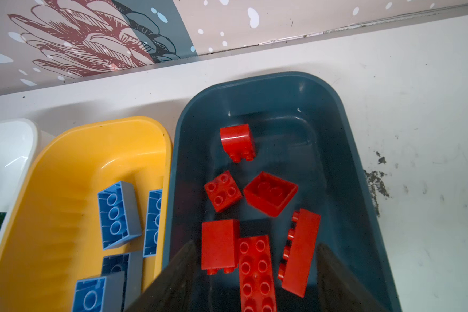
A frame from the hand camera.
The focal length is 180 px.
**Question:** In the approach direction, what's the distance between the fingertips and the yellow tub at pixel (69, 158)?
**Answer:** Approx. 13.0cm

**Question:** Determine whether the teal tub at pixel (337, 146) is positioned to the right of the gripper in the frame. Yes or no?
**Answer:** Yes

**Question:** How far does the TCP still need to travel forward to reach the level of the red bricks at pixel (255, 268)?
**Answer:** Approx. 4.2cm

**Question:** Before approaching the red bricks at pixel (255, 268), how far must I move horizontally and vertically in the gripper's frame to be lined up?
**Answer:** Right 0.1cm, then down 8.2cm

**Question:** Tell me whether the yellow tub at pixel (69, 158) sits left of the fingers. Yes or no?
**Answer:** Yes

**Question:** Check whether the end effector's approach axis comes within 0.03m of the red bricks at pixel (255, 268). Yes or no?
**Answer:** No

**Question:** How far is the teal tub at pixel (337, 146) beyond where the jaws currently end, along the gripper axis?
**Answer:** Approx. 9.4cm

